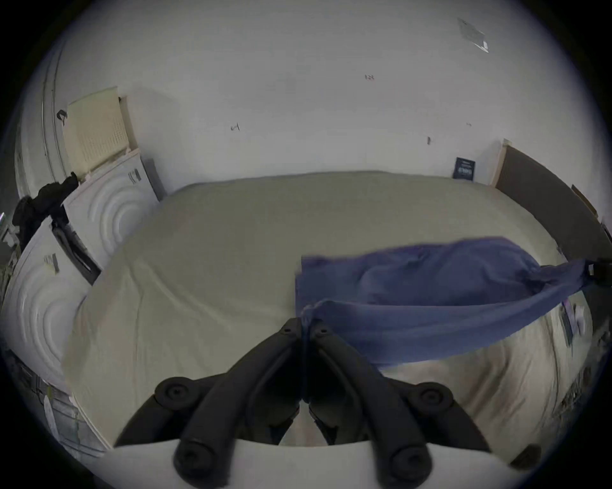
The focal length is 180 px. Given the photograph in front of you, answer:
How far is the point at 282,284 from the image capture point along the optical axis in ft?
1.10

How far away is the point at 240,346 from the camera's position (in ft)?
0.81

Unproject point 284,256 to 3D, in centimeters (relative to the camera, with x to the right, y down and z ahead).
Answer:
(-4.8, 2.4, 39.2)

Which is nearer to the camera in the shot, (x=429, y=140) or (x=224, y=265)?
(x=224, y=265)

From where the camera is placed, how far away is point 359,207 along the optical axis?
1.747 feet

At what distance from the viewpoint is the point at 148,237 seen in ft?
1.67

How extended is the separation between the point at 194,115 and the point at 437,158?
130.0cm

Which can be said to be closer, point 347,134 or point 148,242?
point 148,242

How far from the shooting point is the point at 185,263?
1.293ft

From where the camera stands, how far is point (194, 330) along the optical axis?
0.26 meters

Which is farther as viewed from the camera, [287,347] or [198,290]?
[198,290]

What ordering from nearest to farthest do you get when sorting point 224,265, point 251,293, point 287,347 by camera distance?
point 287,347 < point 251,293 < point 224,265

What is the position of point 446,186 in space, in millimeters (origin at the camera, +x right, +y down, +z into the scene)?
(657, -276, 654)

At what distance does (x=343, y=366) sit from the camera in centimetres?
6.4

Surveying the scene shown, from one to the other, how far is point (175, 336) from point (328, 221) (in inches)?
17.71

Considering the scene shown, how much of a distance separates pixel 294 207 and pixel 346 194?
0.627 ft

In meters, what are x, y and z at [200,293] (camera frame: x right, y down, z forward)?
(-0.220, 0.100, 0.325)

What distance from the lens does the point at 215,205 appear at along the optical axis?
24.39 inches

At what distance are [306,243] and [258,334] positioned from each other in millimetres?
230

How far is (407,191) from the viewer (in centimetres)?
61.4

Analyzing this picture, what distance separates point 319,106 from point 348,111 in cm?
13.3

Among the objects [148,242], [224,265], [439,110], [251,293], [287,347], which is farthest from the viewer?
[439,110]

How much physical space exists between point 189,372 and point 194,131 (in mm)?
1024
